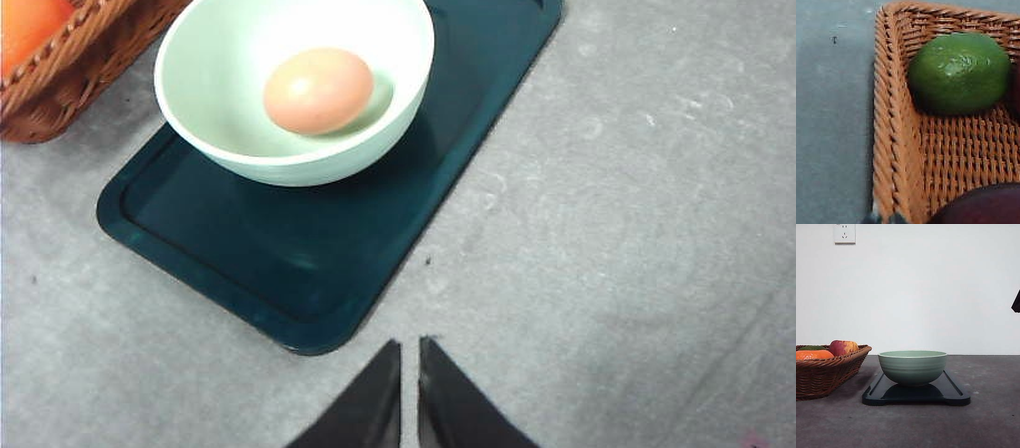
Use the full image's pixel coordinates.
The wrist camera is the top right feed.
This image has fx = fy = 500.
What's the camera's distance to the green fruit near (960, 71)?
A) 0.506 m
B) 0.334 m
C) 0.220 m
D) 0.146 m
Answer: B
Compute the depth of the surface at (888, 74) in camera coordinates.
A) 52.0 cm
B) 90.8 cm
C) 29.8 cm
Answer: C
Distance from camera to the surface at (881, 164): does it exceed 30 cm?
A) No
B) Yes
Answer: A
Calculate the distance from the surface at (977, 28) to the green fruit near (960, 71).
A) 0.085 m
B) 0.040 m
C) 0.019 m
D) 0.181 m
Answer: A
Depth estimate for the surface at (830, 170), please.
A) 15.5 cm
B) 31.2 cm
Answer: B
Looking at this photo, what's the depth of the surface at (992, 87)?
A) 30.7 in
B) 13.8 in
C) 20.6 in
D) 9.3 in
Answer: B
